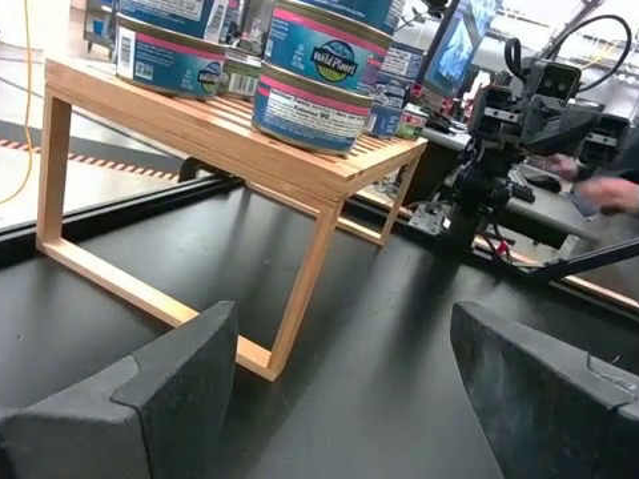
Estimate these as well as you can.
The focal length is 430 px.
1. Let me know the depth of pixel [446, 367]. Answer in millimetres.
417
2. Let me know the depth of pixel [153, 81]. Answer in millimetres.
308
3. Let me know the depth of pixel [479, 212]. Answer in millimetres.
718
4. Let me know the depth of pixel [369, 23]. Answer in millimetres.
265
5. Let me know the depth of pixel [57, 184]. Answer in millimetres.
369
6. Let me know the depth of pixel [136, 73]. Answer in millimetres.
305
